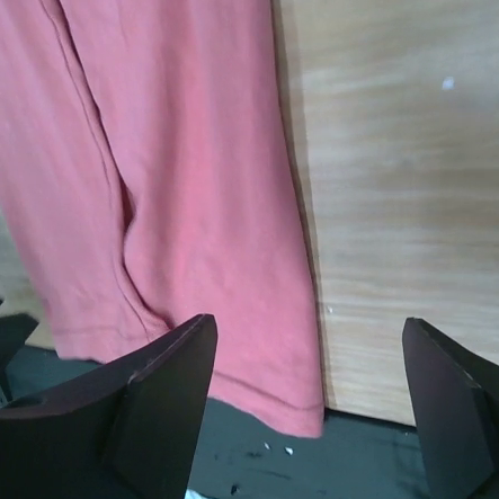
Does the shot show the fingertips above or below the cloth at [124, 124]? Below.
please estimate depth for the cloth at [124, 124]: Around 22.8 centimetres.
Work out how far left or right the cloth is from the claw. Left: 9.7 centimetres.
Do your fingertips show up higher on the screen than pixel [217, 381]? Yes.
